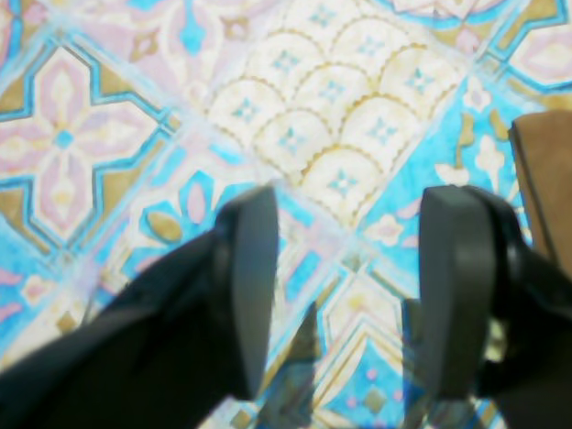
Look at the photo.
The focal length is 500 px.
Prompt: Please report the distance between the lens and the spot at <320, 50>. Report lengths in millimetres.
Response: 232 millimeters

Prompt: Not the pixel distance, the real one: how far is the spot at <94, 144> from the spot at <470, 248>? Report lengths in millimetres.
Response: 199 millimeters

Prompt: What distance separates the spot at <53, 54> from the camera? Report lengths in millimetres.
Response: 260 millimeters

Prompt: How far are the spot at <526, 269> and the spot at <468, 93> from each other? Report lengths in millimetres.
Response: 149 millimeters

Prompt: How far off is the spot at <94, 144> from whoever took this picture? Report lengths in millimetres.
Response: 242 millimeters

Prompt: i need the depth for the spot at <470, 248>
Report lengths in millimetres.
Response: 84 millimeters

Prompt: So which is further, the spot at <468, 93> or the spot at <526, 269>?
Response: the spot at <468, 93>

